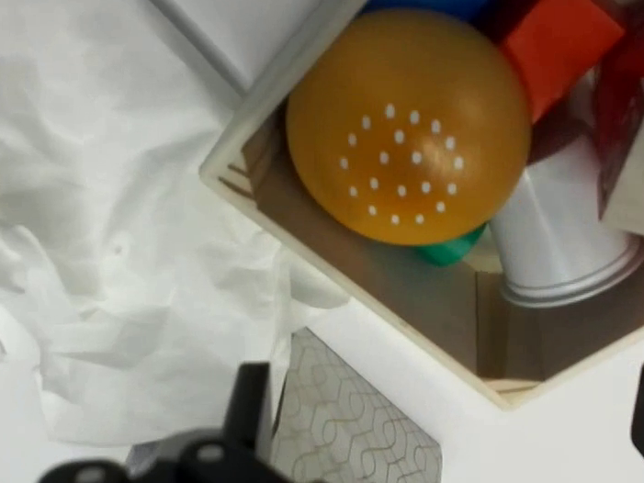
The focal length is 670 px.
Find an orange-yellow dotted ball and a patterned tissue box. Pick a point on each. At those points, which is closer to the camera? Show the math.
Orange-yellow dotted ball: at (409, 125), depth: about 17.5 cm
Patterned tissue box: at (355, 427), depth: about 30.5 cm
Depths: 17.5 < 30.5
Answer: orange-yellow dotted ball
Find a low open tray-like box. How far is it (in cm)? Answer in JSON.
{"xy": [367, 295], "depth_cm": 21.8}
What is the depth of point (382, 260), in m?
0.233
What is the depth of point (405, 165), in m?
0.180
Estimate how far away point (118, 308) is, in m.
0.259
